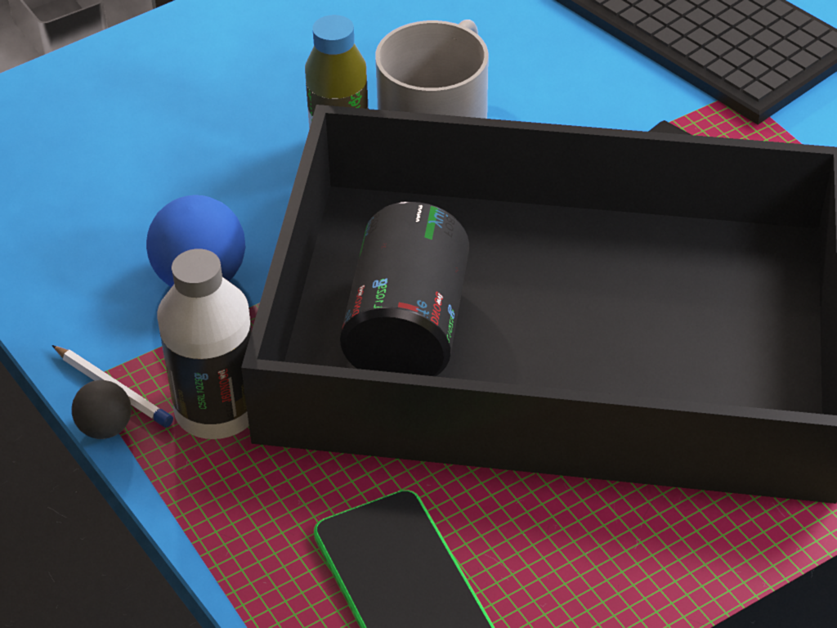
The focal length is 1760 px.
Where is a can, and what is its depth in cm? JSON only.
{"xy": [406, 291], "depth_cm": 114.7}
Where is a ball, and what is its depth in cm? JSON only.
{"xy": [194, 232], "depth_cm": 120.7}
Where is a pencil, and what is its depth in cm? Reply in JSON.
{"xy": [101, 375], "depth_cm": 119.1}
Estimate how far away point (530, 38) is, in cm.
145.6
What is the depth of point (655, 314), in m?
1.23
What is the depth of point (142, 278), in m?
1.27
